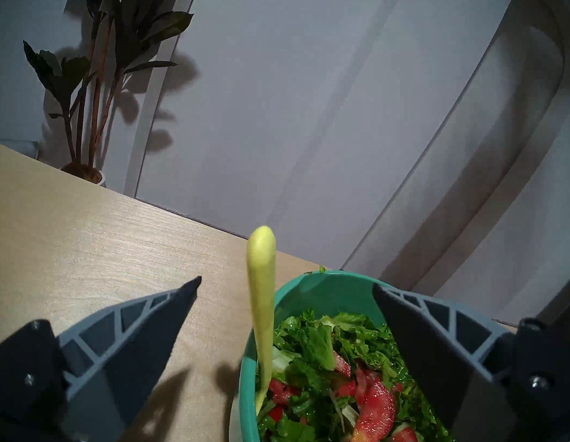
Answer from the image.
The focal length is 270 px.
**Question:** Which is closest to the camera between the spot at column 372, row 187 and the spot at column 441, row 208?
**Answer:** the spot at column 372, row 187

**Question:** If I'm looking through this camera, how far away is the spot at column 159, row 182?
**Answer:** 1.48 meters

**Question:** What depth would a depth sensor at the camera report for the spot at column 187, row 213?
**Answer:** 1.59 meters

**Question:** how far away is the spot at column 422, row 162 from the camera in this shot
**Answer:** 1.50 meters

